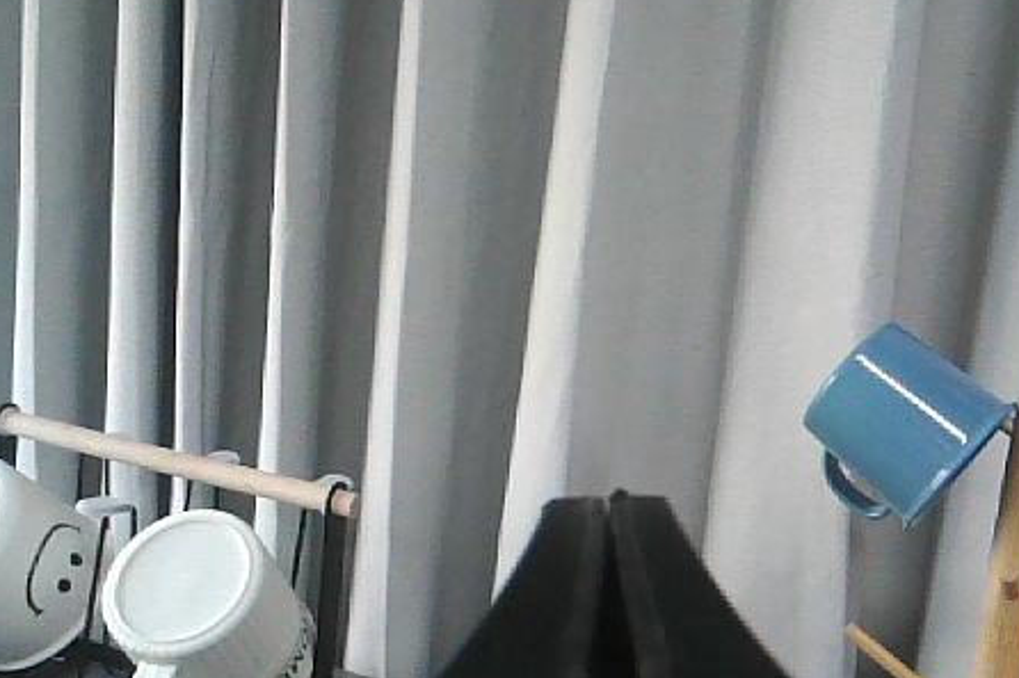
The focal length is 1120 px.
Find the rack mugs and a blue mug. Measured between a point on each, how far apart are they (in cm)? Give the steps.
Rack mugs: pixel (211, 631), depth ≈ 52.3 cm
Blue mug: pixel (905, 418), depth ≈ 48.8 cm
Gap across the image ≈ 32.8 cm
Depth gap = 52.3 - 48.8 = 3.5 cm
Straight-line distance = √(gap across the image² + depth gap²) = √(32.8² + 3.5²) = 33.0 cm
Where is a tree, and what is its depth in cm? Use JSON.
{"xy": [1013, 608], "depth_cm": 49.0}
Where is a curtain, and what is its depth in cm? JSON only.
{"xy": [565, 126], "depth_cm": 66.1}
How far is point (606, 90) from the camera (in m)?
0.646
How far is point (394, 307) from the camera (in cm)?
72.0
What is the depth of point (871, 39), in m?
0.609
